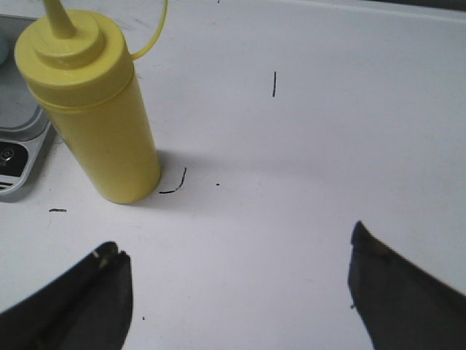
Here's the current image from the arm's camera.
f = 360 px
Seen from the wrist camera, if the gripper carried a box over to the bottle at <73, 57>, which way would the gripper move, left or right?
Answer: left
Want the bottle at <73, 57> closer to the image centre? Push it from which side, left or right?
Answer: left
